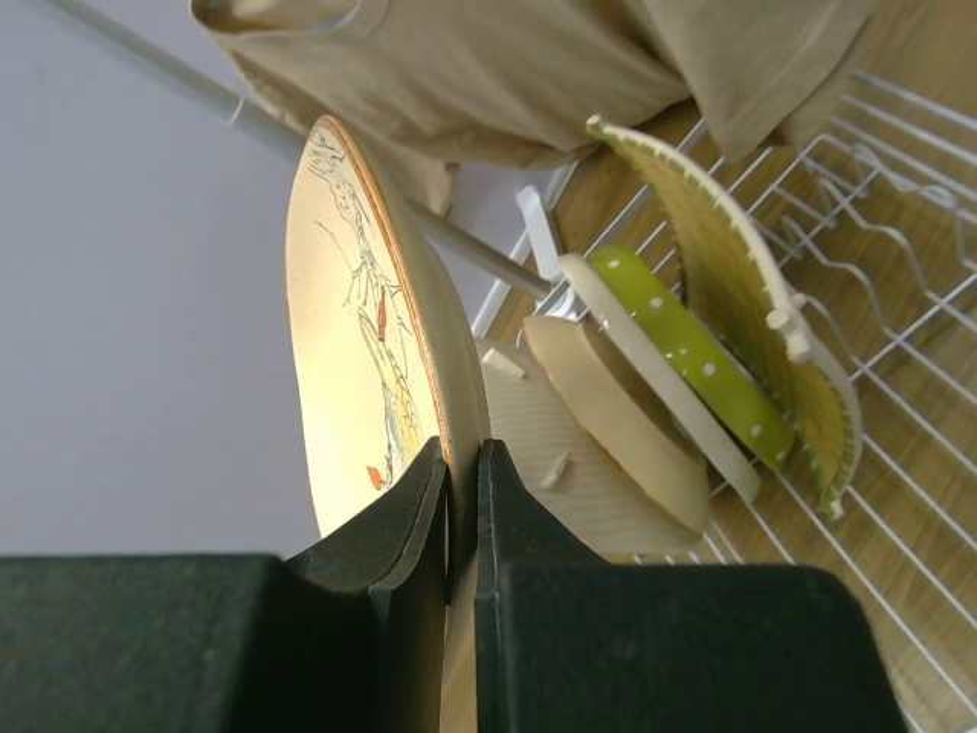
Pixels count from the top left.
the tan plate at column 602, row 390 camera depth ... 36 cm
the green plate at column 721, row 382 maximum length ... 17 cm
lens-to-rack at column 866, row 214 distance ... 45 cm
